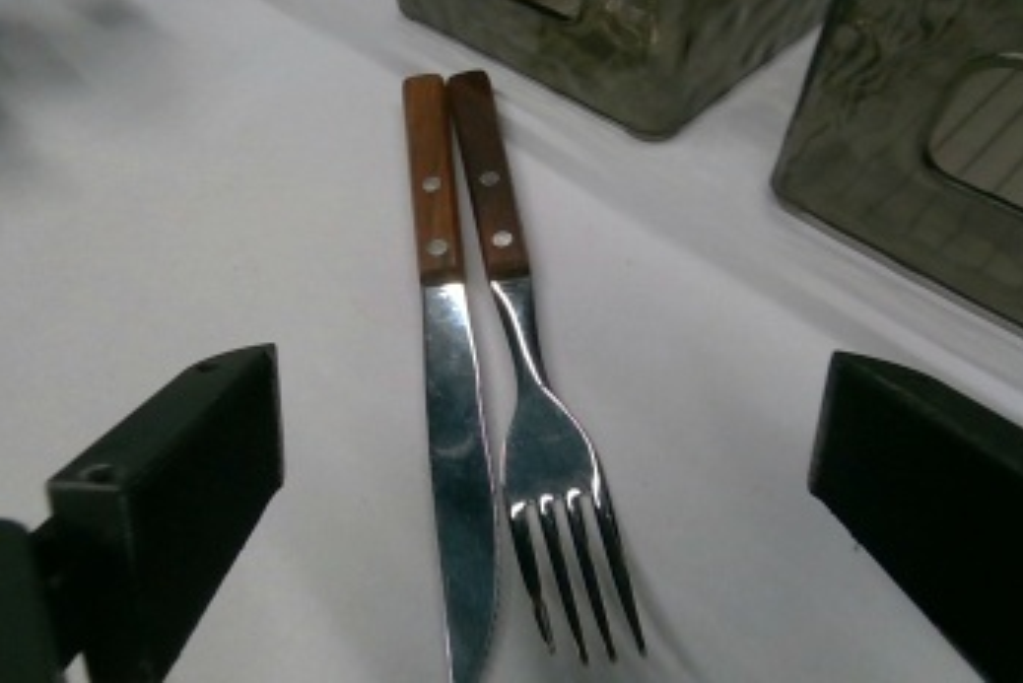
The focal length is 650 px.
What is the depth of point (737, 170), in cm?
20.6
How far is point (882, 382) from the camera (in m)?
0.081
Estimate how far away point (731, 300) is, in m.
0.177
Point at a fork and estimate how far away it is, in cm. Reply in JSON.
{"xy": [554, 483], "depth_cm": 15.1}
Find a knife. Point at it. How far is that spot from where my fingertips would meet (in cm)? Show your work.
Where the fingertips would meet: pixel (532, 366), depth: about 11.2 cm
Knife: pixel (462, 477), depth: about 15.4 cm
Forward = object depth - fingertip depth = 15.4 - 11.2 = 4.2 cm
Right of the fingertips: about -1.3 cm
Down from the fingertips: about 2.9 cm
Total distance = sqrt(forward^2 + right^2 + down^2) = sqrt(4.2^2 + (-1.3)^2 + 2.9^2) = 5.3 cm
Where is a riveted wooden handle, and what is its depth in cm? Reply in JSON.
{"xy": [474, 116], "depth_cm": 22.1}
